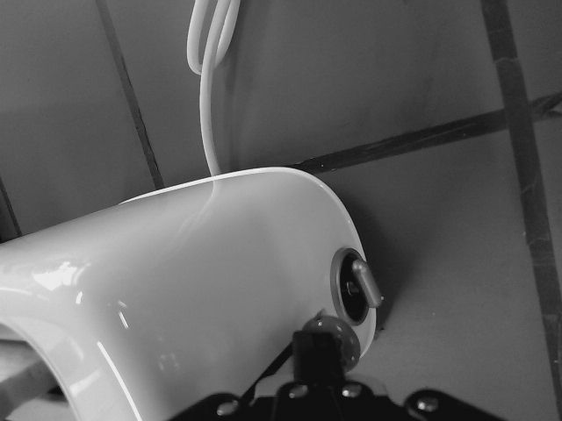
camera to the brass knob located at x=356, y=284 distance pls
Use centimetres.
20.2
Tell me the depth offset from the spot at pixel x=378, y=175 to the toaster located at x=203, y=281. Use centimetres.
-8.4
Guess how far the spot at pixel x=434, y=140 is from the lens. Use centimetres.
20.9
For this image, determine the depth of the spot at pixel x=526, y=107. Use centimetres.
18.5
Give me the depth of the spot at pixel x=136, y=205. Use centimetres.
21.7
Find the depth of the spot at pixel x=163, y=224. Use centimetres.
15.9
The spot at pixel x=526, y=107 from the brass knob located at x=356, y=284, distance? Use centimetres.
11.4
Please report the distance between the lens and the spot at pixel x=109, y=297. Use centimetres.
12.6
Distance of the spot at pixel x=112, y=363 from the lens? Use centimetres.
12.0
